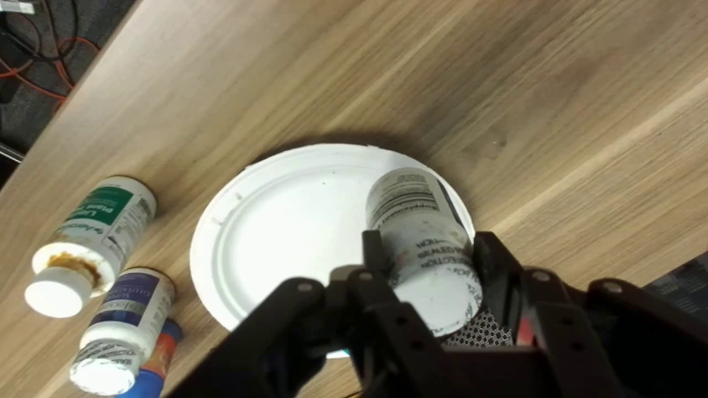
### What is the true 3D distance from the white bottle located at (410, 205) to the white plate located at (287, 238), in meters? A rough figure will do.
Just about 0.16 m.

### am i right that the green-label bottle located at (105, 221) is further from camera than the white plate located at (287, 238)
no

### From where this photo was taken, how far away is the white bottle located at (410, 205), in meters? A rough figure will do.
0.18 m from the camera.

### From this vantage point, how far off is the purple-label bottle located at (130, 314), in meters? A rough figure will do.
Looks like 0.29 m.

### Let me know the depth of the spot at (570, 355). In meters, please. A rough figure will do.
I'd estimate 0.08 m.

### How far away does the spot at (509, 308) sit from the point where this was shot, in meters? A rough figure will do.
I'd estimate 0.13 m.

### depth of the spot at (287, 309)
In meters, please. A rough figure will do.
It's roughly 0.11 m from the lens.

### please estimate depth for the spot at (630, 267)
In meters, please. A rough figure will do.
Looks like 0.37 m.

